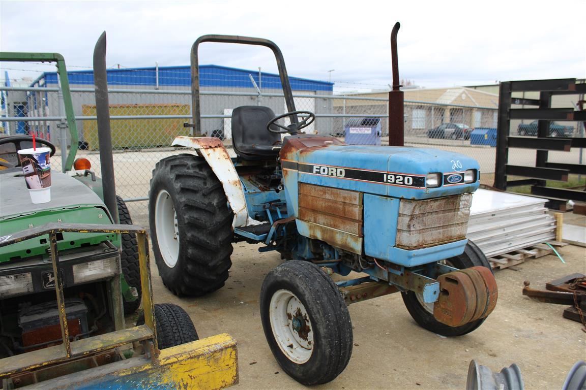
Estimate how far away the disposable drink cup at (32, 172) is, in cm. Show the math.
Edge pixels: (33, 147), (38, 204)
Real size ≈ 27.8 cm
Apparent size = sqrt((38 - 33)^2 + (204 - 147)^2) = 57 px
Focal length ≈ 470 px
Distance from the camera = focal length * real size / apparent size = 470 * 27.8 / 57 = 229.2 cm
